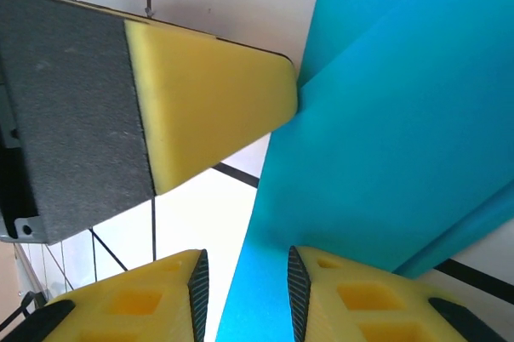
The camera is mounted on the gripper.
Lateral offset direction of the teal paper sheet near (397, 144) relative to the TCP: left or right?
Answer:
Right!
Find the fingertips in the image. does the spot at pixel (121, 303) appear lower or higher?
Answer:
Lower
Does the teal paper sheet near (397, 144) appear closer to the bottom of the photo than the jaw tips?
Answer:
No
